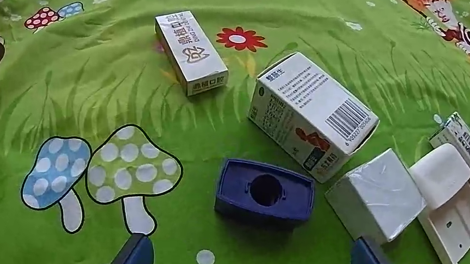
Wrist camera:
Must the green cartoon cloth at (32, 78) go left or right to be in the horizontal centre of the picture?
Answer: right
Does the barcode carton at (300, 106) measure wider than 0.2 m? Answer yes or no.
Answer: no
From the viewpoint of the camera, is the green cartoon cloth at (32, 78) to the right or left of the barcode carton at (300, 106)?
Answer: left
